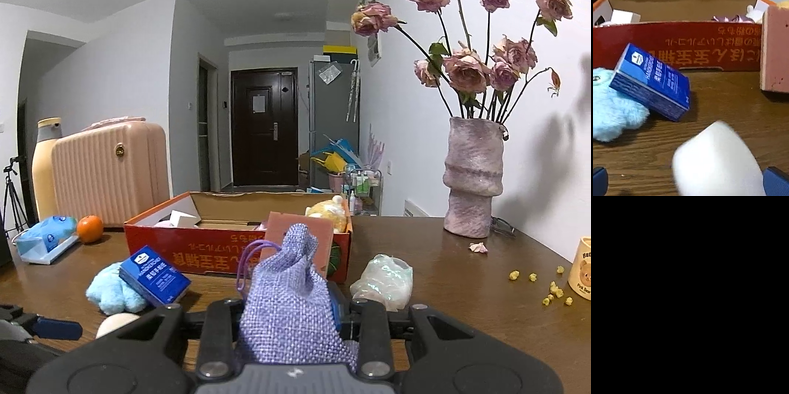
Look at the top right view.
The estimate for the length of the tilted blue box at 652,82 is 7.6 centimeters.
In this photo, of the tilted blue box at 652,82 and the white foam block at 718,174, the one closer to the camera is the white foam block.
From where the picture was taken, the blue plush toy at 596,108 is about 19.8 centimeters away.
